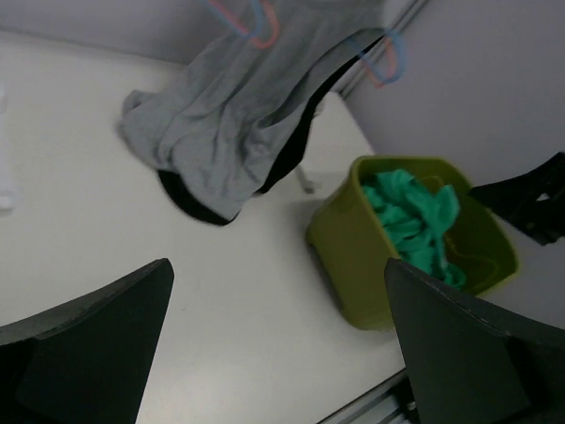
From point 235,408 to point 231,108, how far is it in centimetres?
46.1

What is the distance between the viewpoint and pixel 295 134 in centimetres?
61.5

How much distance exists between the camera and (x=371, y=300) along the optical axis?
0.556 meters

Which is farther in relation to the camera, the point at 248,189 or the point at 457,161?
the point at 457,161

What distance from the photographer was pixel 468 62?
33.77 inches

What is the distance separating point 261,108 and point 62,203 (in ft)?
1.082

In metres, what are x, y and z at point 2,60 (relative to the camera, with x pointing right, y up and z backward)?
(-0.413, 0.223, -0.542)

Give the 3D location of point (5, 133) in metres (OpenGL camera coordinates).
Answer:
(-0.367, 0.104, -0.483)

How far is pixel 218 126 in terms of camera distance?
2.060 ft

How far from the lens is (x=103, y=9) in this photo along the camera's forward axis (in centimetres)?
64.0

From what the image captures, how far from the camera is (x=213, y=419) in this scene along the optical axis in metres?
0.427

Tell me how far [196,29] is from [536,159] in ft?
2.467

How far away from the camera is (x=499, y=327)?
7.7 centimetres

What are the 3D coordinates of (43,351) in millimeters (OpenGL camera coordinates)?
(-46, -27, -69)

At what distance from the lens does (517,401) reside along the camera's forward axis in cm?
6.5

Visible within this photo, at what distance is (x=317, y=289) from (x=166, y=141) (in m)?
0.343

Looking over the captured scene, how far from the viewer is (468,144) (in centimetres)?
86.7

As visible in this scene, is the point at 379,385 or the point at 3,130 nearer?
the point at 3,130

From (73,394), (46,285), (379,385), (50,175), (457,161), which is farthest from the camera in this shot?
(457,161)

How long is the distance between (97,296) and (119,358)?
0.061 feet

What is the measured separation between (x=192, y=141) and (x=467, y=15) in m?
0.711

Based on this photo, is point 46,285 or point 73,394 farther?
point 46,285

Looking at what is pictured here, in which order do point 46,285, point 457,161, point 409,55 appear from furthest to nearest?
1. point 409,55
2. point 457,161
3. point 46,285
